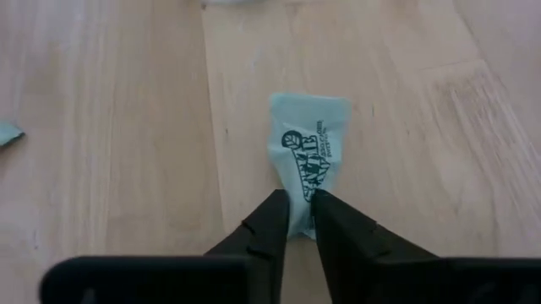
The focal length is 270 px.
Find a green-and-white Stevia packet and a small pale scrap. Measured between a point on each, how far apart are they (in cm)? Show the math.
Green-and-white Stevia packet: at (310, 117), depth ≈ 11.2 cm
Small pale scrap: at (12, 133), depth ≈ 12.6 cm
Gap in the image plane ≈ 13.7 cm
Depth gap = 12.6 - 11.2 = 1.4 cm
Straight-line distance = sqrt(gap in the image plane^2 + depth gap^2) = sqrt(13.7^2 + 1.4^2) = 13.8 cm
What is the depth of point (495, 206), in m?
0.114
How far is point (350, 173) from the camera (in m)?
0.120
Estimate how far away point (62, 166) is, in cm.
12.4
